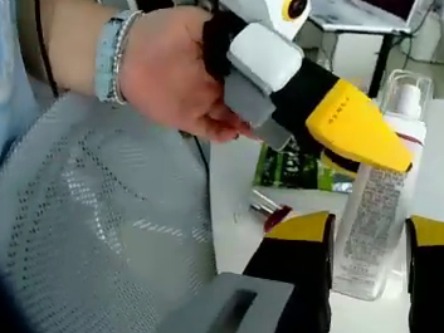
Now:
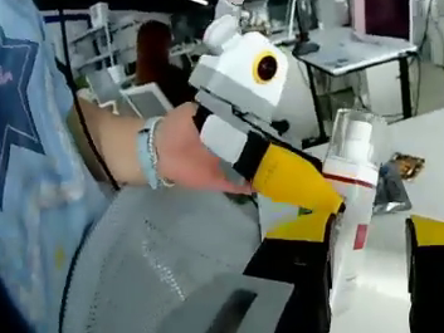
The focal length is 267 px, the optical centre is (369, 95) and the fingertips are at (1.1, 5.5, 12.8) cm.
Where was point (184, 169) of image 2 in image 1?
[146, 86]
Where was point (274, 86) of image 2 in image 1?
[295, 25]
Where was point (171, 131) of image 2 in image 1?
[150, 33]
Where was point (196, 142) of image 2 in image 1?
[179, 56]
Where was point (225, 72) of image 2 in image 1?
out of view
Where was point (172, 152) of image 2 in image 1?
[140, 60]
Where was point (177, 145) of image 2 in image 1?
[151, 53]
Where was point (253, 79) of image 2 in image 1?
[281, 11]
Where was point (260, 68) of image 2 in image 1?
[293, 3]
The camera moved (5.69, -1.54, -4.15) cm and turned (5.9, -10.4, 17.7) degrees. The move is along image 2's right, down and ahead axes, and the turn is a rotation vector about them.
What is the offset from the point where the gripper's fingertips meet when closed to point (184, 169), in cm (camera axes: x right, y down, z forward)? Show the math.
Match in image 1: (146, 86)
Lens distortion: too large to triangulate
Depth ≈ 17.7 cm
Right of the camera ≈ -15.4 cm
Down from the camera ≈ 6.2 cm
From the fingertips = (right, down, depth) - fingertips = (-15.4, 6.2, 17.7) - (1.1, 5.5, 12.8) = (-16.5, 0.7, 4.9) cm
Between the fingers? no
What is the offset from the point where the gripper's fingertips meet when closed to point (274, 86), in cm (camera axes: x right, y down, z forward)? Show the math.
Match in image 1: (295, 25)
Lens distortion: small
Corrected for the turn = (295, 25) rotated by (-5.9, 10.4, -17.7) degrees = (333, 72)
Disparity in x = 333 - 274 = 59 px
Pixels from centre = 333 - 369 = -36 px
Depth = (focal length × move right - pixels from centre × move ahead) / disparity = (267 × 5.69 - (-36) × (-4.15)) / 59 = (1519.23 - 149.4) / 59 = 1369.83 / 59 = 23.2 cm
Right of the camera ≈ -8.6 cm
Down from the camera ≈ -0.8 cm
From the fingertips = (right, down, depth) - fingertips = (-8.6, -0.8, 23.2) - (1.1, 5.5, 12.8) = (-9.7, -6.3, 10.4) cm
Between the fingers? no
